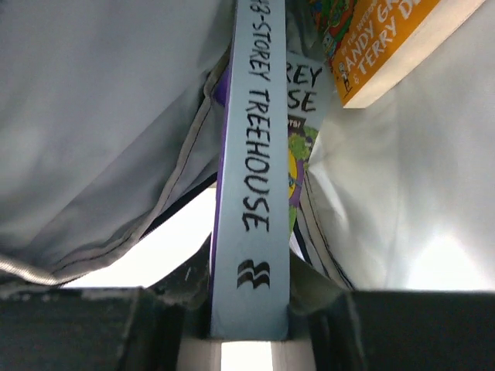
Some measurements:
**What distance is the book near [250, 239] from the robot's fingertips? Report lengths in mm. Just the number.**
69

